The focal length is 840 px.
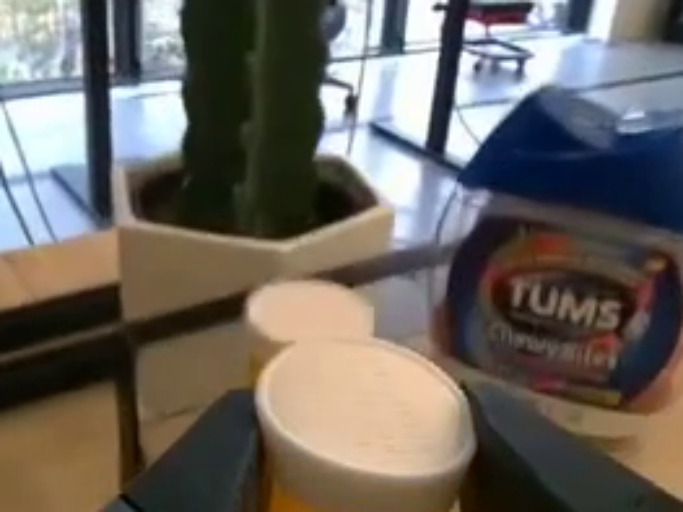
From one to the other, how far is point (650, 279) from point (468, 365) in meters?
0.056

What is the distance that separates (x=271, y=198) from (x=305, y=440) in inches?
12.31

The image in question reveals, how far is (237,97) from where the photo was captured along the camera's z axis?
37.5cm

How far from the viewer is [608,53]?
486.4 cm

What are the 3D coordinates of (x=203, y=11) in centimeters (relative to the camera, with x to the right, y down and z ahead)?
(-6.1, -10.7, 36.8)

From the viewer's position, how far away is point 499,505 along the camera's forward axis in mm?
85

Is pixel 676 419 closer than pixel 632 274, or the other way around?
pixel 632 274

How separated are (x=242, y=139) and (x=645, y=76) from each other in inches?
173.43

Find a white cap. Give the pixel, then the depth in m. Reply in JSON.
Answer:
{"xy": [364, 427], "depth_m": 0.091}

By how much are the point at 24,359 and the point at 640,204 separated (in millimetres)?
381

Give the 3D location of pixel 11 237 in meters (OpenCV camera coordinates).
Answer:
(-0.986, -0.054, 2.453)

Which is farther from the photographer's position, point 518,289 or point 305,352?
point 518,289

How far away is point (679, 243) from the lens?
8.38 inches

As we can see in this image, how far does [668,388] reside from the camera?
0.233 metres

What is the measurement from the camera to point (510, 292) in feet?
0.752

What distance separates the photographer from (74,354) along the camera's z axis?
491 mm

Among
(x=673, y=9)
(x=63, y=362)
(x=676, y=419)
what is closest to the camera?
(x=676, y=419)

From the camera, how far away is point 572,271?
8.67 inches
